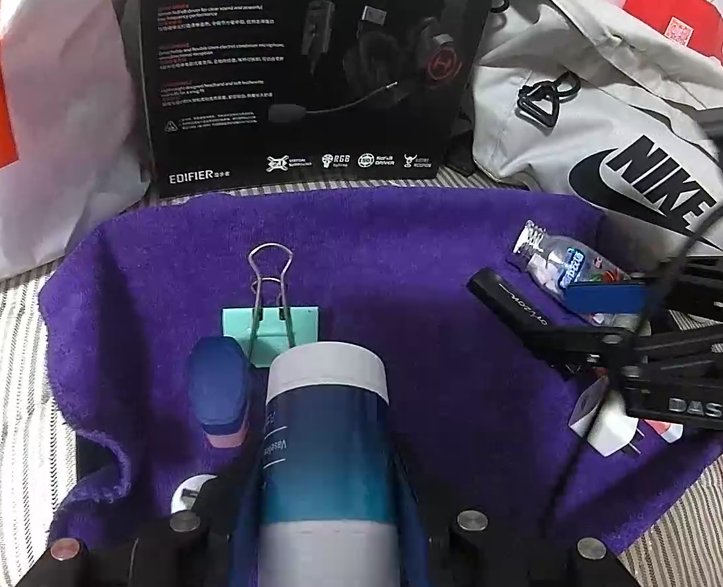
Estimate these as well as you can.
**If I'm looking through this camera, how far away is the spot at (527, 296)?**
Somewhere near 237mm.

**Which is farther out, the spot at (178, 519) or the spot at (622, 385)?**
The spot at (622, 385) lies farther out.

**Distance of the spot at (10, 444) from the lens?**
It's 124mm away.

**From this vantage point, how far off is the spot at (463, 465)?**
About 160mm.

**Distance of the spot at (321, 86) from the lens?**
Roughly 225mm from the viewpoint.

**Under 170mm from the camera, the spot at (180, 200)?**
no

